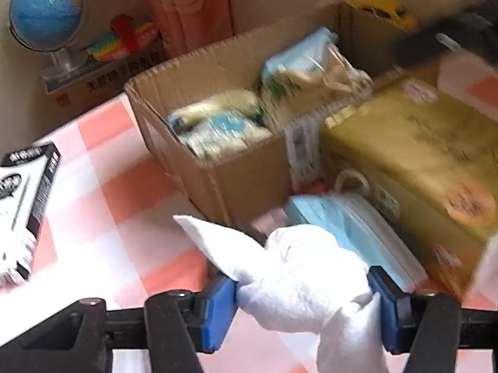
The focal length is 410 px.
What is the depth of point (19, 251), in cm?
25.3
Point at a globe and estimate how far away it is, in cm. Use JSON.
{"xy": [46, 7], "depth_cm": 75.1}
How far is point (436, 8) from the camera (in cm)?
44.9
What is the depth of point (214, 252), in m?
0.14
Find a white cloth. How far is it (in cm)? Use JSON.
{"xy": [301, 285], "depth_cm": 13.4}
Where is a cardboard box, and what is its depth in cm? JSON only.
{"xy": [234, 191], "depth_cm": 24.8}
